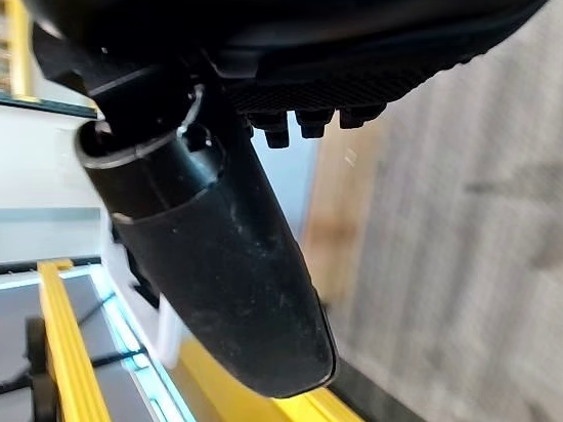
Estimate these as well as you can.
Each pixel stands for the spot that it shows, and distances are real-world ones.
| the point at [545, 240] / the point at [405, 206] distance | 238 millimetres |
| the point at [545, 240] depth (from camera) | 488 millimetres |
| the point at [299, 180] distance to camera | 597 millimetres |
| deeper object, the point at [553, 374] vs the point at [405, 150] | the point at [405, 150] |
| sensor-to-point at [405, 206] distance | 661 millimetres |
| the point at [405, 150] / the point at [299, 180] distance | 251 millimetres |
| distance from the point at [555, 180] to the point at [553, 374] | 305 millimetres |
